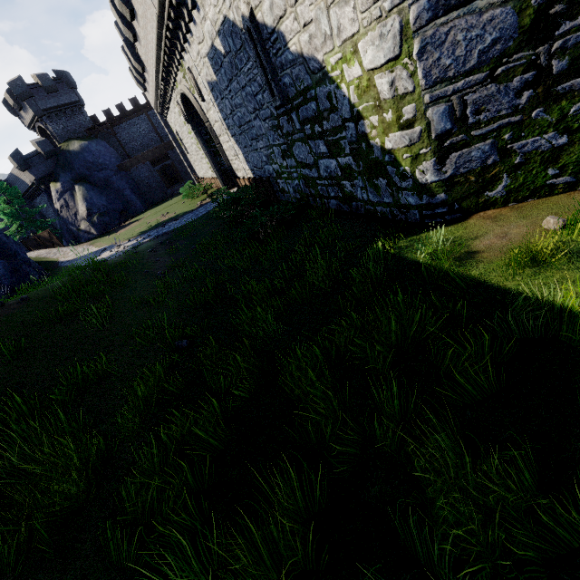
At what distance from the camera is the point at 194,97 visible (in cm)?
1620

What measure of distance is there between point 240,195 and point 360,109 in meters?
7.44

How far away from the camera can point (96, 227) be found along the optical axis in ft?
113

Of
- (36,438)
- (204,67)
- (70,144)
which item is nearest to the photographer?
(36,438)

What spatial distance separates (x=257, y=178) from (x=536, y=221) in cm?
1220

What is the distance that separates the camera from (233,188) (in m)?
22.3

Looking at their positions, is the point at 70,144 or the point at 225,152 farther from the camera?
the point at 70,144

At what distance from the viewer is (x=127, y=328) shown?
22.9 ft

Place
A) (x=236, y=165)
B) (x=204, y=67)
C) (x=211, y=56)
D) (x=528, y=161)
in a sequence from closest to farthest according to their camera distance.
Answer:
(x=528, y=161) < (x=211, y=56) < (x=204, y=67) < (x=236, y=165)

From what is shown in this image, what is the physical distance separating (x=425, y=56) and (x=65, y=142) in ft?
148

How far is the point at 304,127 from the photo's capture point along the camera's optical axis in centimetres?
841

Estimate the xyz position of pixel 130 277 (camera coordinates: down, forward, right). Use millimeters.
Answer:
(-444, 10531, -5776)

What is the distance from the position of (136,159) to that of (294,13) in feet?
124

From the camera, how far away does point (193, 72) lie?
14.2m

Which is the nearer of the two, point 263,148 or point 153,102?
point 263,148

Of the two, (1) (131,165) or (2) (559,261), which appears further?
(1) (131,165)

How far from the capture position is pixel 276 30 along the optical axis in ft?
23.2

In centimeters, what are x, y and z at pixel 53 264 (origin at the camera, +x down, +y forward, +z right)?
(-241, 2708, -2213)

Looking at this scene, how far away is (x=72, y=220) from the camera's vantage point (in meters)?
35.1

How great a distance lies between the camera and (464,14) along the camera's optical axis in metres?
4.30

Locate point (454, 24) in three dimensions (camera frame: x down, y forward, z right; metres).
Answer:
(-4.03, 4.39, 2.49)

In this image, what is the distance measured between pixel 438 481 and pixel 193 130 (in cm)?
2361

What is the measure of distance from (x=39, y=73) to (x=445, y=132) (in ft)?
157
